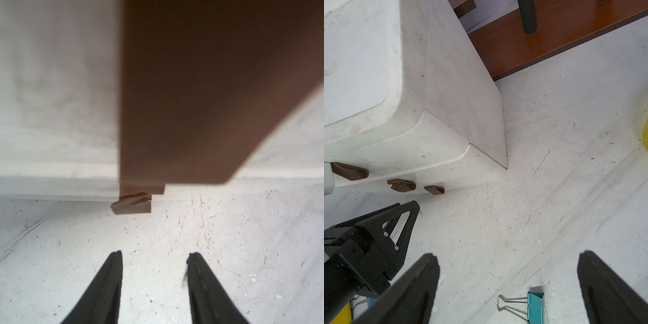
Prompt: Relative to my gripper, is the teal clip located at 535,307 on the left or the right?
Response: Right.

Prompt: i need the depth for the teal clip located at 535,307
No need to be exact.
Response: 28 centimeters.

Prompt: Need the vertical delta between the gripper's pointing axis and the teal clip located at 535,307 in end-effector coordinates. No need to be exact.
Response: Down 23 centimeters.

